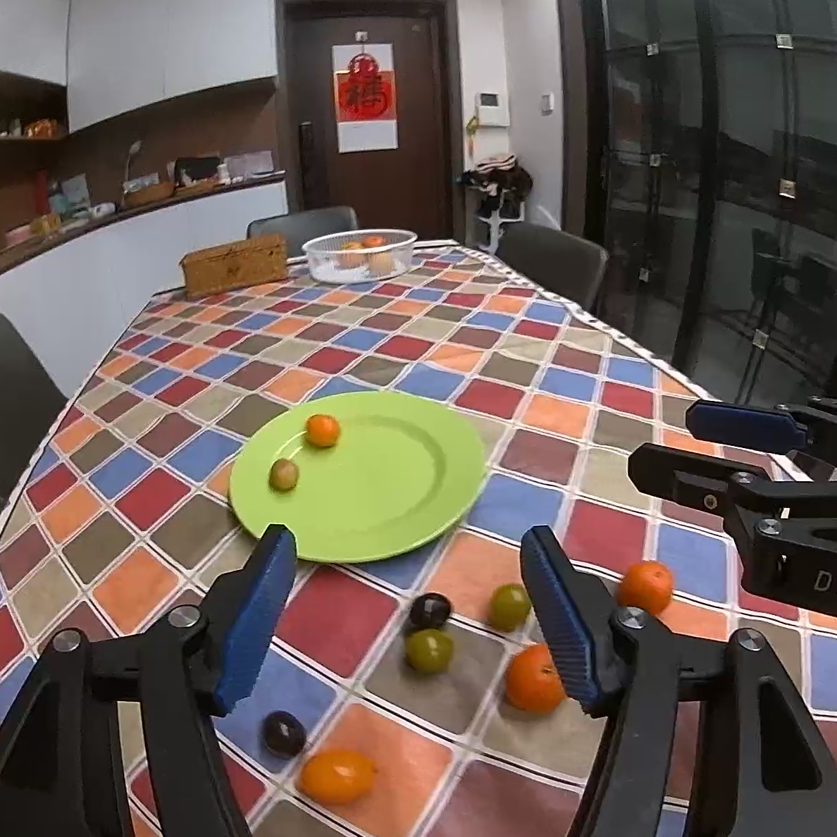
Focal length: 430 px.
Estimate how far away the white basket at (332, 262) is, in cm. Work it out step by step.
Physical span: about 23.4 cm
Opposite edges: (307, 261), (413, 250)
Apparent span = sqrt((413 - 307)^2 + (261 - 250)^2) = 107 px
Depth = focal length * physical span / apparent span = 430 * 23.4 / 107 = 94.0 cm
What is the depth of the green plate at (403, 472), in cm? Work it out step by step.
Physical span: about 21.7 cm
Opposite edges: (230, 476), (482, 476)
Apparent span = 482 - 230 = 252 px
Depth = focal length * physical span / apparent span = 430 * 21.7 / 252 = 37.0 cm
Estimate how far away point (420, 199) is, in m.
2.340
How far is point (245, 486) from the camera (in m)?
0.351
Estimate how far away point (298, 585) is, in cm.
28.7
